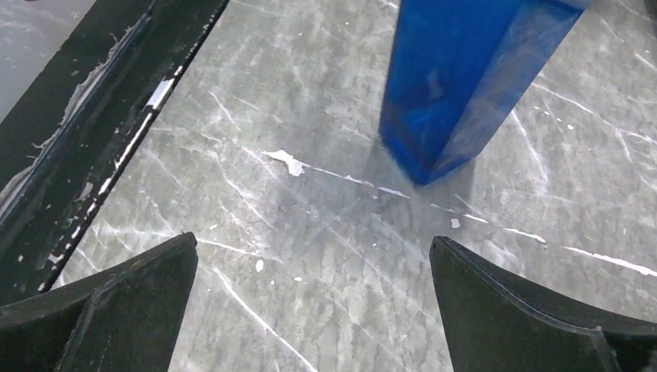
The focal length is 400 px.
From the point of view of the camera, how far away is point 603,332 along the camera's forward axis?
0.06m

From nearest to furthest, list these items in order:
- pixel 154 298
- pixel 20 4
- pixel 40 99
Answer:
1. pixel 154 298
2. pixel 40 99
3. pixel 20 4

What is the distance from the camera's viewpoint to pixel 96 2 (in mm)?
389

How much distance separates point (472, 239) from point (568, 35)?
0.22 m

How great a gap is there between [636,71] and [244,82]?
33.3 centimetres

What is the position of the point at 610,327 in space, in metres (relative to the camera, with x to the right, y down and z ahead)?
(0.047, 0.023, 0.065)

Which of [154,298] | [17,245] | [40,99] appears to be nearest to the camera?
[154,298]

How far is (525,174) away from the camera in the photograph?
302 mm

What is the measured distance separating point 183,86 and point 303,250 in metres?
0.18

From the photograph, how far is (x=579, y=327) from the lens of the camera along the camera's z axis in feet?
0.22

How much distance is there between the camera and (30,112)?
0.34 meters

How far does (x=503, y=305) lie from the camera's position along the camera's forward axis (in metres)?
0.09

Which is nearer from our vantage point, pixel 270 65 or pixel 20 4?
pixel 270 65

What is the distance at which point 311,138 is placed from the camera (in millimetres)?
322

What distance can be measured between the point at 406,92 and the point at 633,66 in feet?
0.79

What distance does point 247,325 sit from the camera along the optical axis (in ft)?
0.86

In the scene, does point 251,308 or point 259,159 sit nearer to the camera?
point 251,308

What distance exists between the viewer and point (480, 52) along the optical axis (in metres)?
0.17

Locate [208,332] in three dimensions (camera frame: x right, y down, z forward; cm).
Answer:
(-8.0, 9.7, 26.2)

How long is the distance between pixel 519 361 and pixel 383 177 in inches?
9.05

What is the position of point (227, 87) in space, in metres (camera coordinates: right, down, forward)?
(-0.087, -0.085, 0.347)

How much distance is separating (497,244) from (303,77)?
0.21m

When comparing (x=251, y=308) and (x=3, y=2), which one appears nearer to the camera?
(x=251, y=308)
